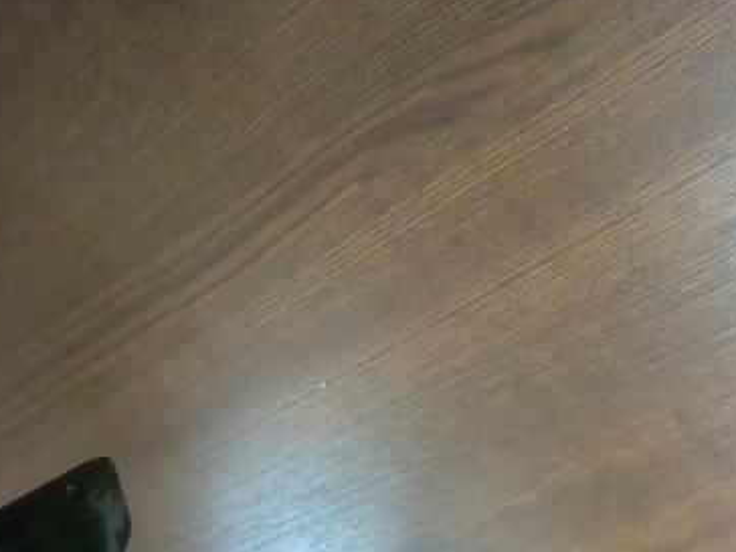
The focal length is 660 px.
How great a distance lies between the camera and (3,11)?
294 mm

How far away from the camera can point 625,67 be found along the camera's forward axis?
0.24 meters

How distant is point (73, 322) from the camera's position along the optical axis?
35.9 cm

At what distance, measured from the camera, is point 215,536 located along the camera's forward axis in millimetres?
404

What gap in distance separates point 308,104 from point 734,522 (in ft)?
0.94

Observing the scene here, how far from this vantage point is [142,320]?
347mm

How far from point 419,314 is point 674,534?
0.580ft

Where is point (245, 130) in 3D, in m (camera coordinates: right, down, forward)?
(-0.051, -0.063, 0.288)

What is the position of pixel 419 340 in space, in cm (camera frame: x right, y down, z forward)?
(2.5, 3.0, 31.2)

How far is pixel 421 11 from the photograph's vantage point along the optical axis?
24.9 centimetres

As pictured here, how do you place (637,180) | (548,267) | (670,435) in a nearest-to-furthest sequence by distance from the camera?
(637,180), (548,267), (670,435)

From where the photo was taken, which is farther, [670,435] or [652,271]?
[670,435]

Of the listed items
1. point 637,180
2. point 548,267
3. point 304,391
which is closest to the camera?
point 637,180

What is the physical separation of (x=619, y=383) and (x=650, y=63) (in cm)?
14.4

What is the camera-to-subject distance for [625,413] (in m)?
0.30

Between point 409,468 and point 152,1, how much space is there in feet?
0.82

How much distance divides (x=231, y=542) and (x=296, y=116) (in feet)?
0.86

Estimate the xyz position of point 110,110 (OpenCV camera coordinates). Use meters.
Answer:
(-0.112, -0.073, 0.301)

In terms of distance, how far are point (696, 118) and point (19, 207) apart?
310 mm

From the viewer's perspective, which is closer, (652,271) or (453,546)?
(652,271)

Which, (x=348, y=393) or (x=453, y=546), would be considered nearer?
(x=348, y=393)

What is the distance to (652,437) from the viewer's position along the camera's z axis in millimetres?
303

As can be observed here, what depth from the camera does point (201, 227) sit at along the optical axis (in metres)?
0.32
